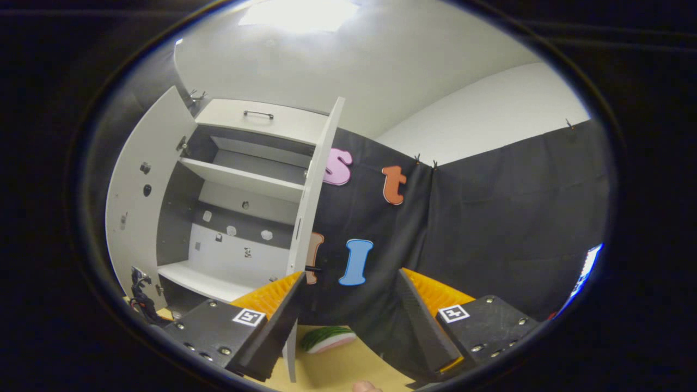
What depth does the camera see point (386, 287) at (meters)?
The depth is 0.840 m.

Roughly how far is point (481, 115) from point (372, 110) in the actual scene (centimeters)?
~142.6 cm

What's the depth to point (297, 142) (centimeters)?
I'd estimate 50.8 cm.

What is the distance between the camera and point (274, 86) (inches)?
Its depth is about 63.1 in.

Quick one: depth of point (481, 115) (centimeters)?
Looks like 97.1 cm.

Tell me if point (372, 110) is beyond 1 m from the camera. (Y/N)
Y.

